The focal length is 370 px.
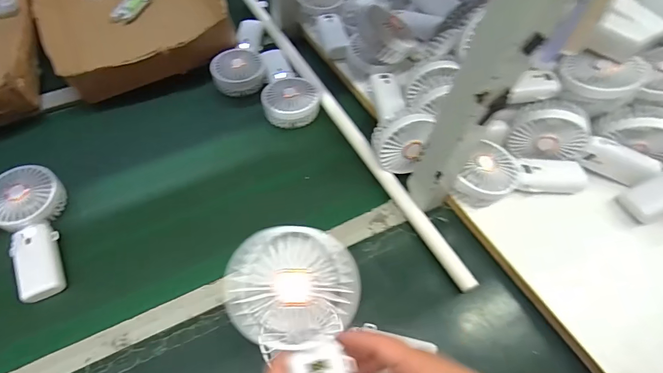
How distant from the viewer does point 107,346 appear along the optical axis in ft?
1.239

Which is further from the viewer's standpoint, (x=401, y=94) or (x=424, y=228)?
(x=401, y=94)

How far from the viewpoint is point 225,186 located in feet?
1.749

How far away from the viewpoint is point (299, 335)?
0.855ft

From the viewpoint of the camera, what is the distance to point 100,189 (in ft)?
1.606

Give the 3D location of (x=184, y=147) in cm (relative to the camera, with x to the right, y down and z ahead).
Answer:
(-22.7, -5.9, 54.2)

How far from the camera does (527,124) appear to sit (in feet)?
1.624

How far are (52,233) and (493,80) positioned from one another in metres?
0.515

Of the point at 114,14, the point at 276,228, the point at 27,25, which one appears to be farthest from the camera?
the point at 114,14

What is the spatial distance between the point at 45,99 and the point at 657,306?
911 mm

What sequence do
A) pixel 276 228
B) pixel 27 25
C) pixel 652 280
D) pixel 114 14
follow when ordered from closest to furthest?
1. pixel 276 228
2. pixel 652 280
3. pixel 27 25
4. pixel 114 14

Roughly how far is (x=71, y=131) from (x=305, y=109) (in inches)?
14.92

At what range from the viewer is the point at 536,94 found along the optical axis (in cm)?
49.1

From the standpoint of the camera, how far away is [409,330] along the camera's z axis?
43.6 cm

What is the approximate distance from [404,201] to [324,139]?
16.7 centimetres

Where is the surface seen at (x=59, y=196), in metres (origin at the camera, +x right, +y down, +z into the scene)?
(-0.364, 0.013, 0.455)

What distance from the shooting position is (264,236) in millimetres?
266

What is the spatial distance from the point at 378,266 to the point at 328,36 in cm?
41.6

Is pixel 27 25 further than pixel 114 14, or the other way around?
pixel 114 14

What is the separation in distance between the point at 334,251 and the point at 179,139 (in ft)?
1.255

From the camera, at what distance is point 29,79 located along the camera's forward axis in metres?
0.570

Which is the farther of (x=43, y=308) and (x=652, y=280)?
(x=652, y=280)

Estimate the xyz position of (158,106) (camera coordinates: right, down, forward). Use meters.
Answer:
(-0.290, -0.133, 0.588)
